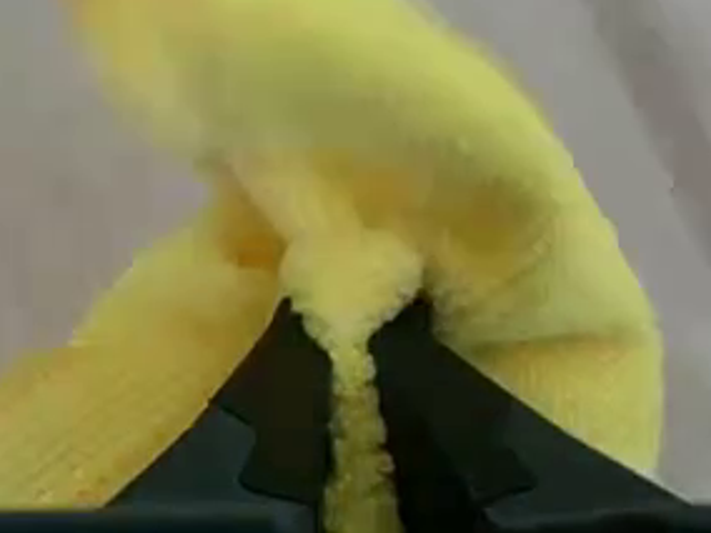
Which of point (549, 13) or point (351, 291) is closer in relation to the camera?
point (351, 291)

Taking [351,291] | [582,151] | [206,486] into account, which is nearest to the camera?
[206,486]

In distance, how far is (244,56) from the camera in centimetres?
10.0

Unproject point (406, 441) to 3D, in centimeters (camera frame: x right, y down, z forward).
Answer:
(0.4, 1.6, 7.8)

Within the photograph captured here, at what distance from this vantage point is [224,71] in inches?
3.96

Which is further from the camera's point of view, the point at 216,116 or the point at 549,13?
the point at 549,13

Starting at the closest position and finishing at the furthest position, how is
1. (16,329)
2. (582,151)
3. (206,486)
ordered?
(206,486), (16,329), (582,151)

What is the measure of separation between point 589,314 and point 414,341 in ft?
0.078

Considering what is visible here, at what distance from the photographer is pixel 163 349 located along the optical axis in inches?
3.65

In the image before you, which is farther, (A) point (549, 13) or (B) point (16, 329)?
(A) point (549, 13)

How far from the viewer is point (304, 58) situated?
99 millimetres

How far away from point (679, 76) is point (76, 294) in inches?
7.78

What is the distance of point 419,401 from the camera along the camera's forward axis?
0.077 m

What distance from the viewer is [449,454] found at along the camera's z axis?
0.223ft

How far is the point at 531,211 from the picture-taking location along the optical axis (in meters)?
0.100

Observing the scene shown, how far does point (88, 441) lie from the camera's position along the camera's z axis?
8.3cm

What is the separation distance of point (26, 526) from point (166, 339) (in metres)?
0.060

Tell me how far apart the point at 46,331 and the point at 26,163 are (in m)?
0.040

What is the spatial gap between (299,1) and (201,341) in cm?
4.4

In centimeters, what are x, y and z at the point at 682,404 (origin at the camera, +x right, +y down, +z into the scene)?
(8.5, 3.6, 22.8)

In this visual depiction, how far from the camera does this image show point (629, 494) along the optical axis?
6.3 centimetres

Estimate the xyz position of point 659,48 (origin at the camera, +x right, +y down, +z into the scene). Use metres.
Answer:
(0.096, -0.070, 0.265)
